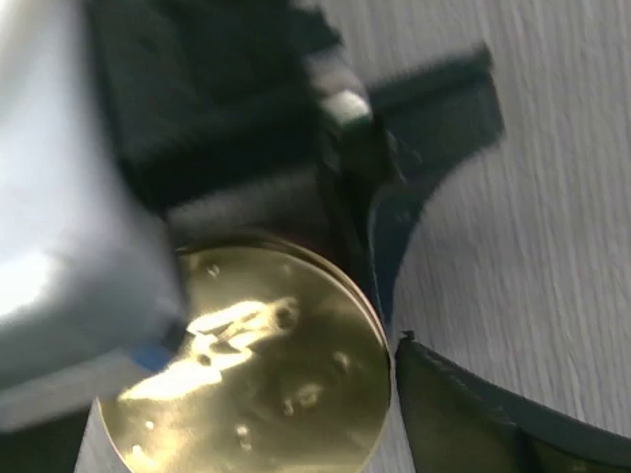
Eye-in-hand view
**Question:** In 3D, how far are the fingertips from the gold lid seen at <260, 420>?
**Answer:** I'd put it at 0.7 inches.

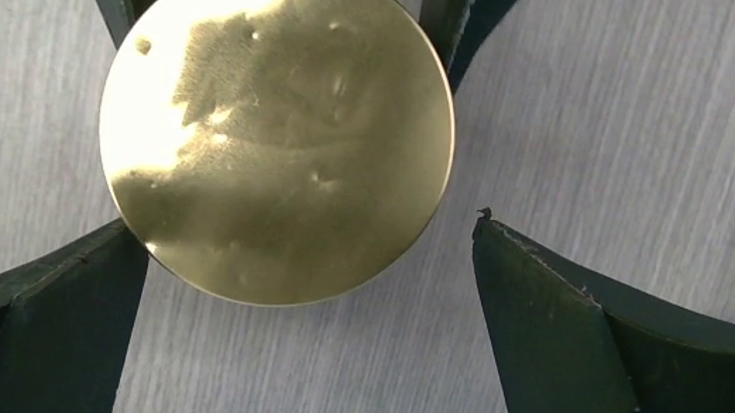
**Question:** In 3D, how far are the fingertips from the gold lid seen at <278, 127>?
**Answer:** I'd put it at 1.5 inches.

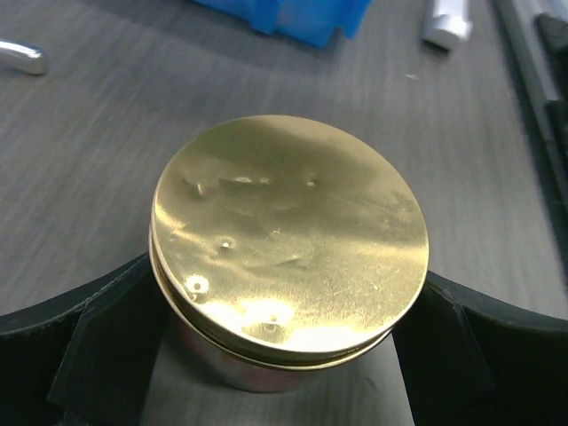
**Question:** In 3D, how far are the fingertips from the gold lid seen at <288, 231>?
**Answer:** I'd put it at 2.2 inches.

